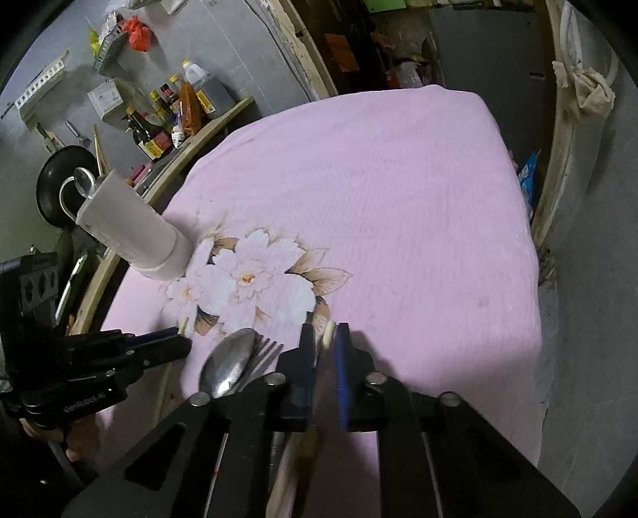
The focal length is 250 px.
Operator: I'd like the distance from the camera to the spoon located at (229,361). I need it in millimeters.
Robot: 138 mm
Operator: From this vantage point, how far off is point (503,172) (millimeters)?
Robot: 142 mm
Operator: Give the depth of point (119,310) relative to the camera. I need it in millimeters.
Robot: 258 mm
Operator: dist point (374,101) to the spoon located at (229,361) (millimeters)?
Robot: 327 mm
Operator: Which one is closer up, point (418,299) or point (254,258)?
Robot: Point (418,299)
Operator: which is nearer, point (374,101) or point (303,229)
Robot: Point (303,229)
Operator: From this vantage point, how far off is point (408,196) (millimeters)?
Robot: 164 mm
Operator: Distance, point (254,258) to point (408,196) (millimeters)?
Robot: 125 mm
